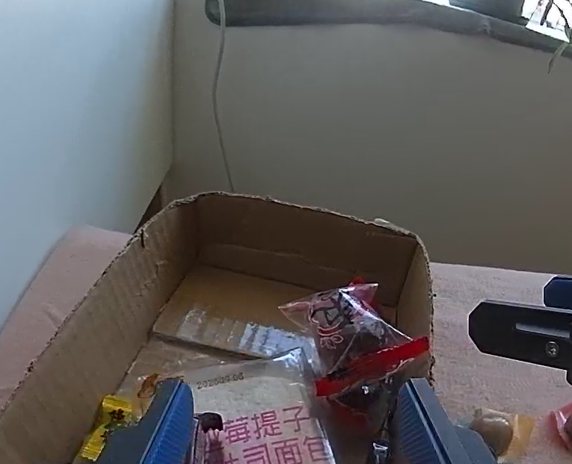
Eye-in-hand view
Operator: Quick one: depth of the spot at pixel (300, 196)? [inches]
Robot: Approximately 31.0 in
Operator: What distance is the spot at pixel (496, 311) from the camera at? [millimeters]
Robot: Approximately 142 mm
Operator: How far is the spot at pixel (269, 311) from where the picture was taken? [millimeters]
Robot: Approximately 307 mm
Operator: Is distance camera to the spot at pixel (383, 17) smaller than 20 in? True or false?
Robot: False
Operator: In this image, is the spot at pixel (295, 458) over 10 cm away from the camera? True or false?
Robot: True
